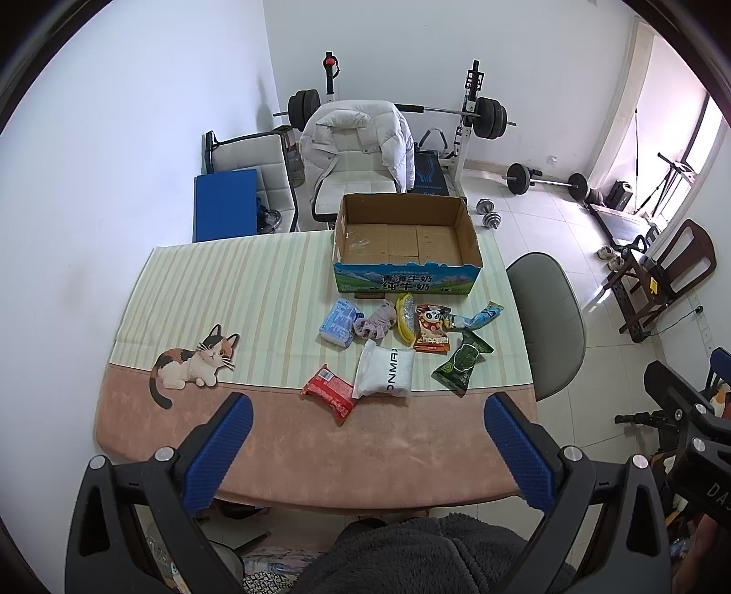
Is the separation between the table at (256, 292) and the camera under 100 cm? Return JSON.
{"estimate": true}
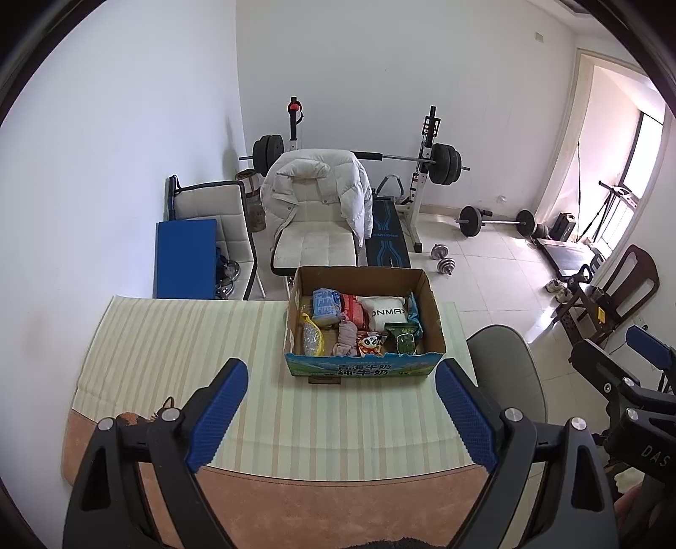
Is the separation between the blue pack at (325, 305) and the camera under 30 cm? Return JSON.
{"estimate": false}
